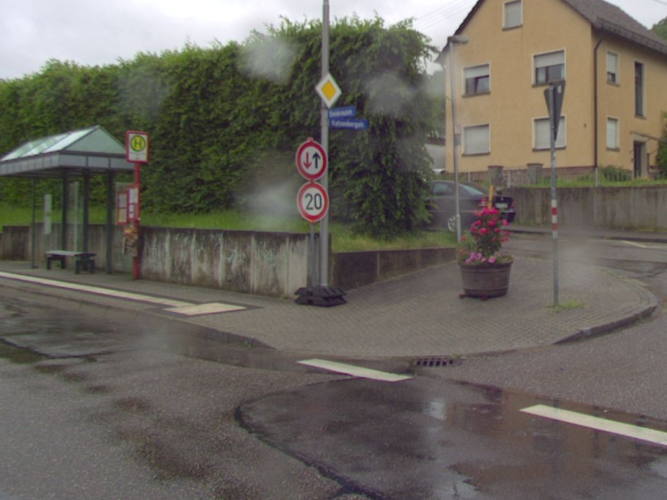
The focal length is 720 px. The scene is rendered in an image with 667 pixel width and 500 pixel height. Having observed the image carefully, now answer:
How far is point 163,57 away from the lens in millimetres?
19609

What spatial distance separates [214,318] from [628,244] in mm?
10356

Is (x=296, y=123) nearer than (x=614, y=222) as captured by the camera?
Yes

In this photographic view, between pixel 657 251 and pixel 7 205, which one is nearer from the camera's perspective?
pixel 657 251

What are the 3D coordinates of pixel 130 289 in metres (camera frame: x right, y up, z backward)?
(-3.71, -0.69, -14.35)

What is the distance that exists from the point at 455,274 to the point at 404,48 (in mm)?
4087

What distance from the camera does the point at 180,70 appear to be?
58.7 ft

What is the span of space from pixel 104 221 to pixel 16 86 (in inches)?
330

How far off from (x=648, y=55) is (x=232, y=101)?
72.6ft

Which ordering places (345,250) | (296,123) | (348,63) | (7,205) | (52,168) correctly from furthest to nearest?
1. (7,205)
2. (52,168)
3. (296,123)
4. (348,63)
5. (345,250)

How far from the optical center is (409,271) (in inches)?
506

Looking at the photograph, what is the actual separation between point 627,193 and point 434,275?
8746 mm

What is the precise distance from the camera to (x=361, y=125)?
11.6 meters

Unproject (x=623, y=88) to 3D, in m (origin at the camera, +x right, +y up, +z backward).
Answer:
(12.48, 6.73, -29.22)

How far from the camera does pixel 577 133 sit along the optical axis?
92.1ft

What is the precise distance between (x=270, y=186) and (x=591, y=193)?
918cm

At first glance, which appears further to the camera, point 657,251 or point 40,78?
point 40,78

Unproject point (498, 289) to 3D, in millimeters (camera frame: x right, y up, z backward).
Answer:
(2379, -560, -10189)

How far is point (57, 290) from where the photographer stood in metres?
14.7

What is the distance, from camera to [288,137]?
15.2 metres

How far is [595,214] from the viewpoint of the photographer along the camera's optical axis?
758 inches

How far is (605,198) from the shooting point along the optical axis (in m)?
19.1

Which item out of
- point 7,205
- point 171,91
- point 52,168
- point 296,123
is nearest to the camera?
point 296,123
